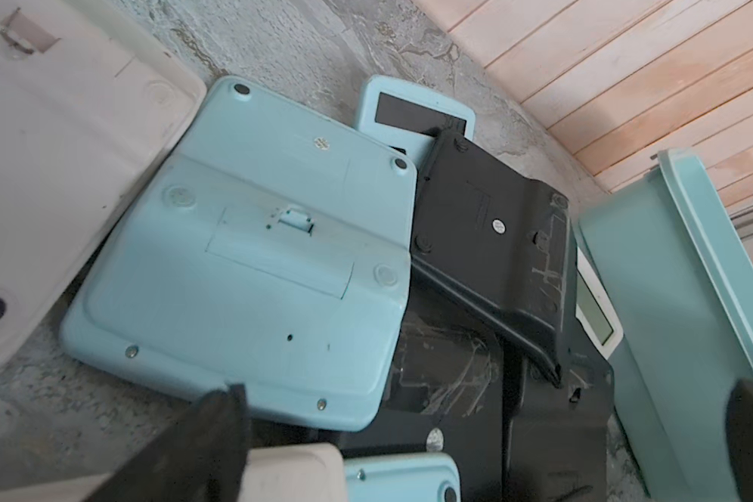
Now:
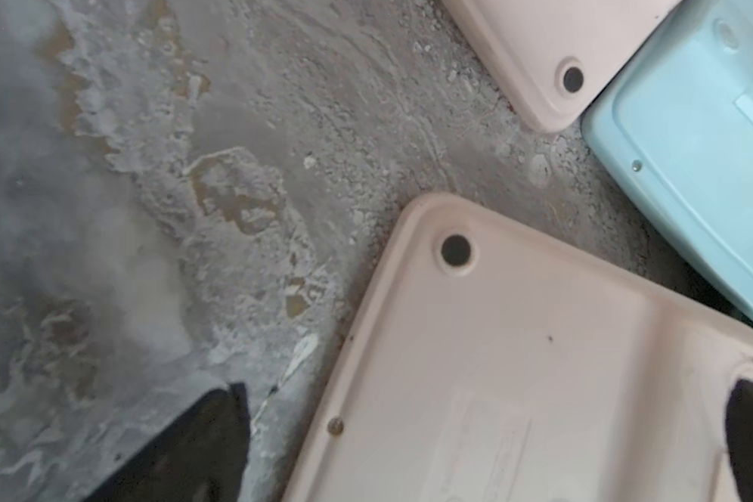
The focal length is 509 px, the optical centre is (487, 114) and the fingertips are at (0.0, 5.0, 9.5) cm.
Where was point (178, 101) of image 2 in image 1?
out of view
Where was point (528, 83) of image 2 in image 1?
out of view
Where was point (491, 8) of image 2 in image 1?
out of view
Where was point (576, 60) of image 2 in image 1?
out of view
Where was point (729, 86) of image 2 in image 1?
[197, 238]
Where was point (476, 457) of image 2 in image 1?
out of view
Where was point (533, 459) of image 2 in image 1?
out of view
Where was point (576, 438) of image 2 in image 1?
out of view
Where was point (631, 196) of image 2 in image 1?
[142, 382]
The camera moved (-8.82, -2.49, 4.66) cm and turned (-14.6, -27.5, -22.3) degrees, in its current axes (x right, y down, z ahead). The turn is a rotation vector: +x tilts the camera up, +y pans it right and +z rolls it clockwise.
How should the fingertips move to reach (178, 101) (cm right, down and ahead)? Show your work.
Same point in image 1: out of view, so can't triangulate
Depth ~ 11.1 cm
Right of the camera = (x - centre x) * depth / focal length = (178 - 487) * 11.1 / 509 = -6.7 cm
Down from the camera = (y - centre y) * depth / focal length = (101 - 114) * 11.1 / 509 = -0.3 cm
From the fingertips = (right, down, depth) - fingertips = (-6.7, -0.3, 11.1) - (0.0, 5.0, 9.5) = (-6.7, -5.3, 1.6) cm
Would the fingertips close on that exact spot? no
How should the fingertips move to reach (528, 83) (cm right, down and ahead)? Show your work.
Same point in image 1: out of view, so can't triangulate
Depth ~ 15.3 cm
Right of the camera = (x - centre x) * depth / focal length = (528 - 487) * 15.3 / 509 = 1.2 cm
Down from the camera = (y - centre y) * depth / focal length = (83 - 114) * 15.3 / 509 = -0.9 cm
From the fingertips = (right, down, depth) - fingertips = (1.2, -0.9, 15.3) - (0.0, 5.0, 9.5) = (1.2, -5.9, 5.8) cm
Would the fingertips close on that exact spot? no
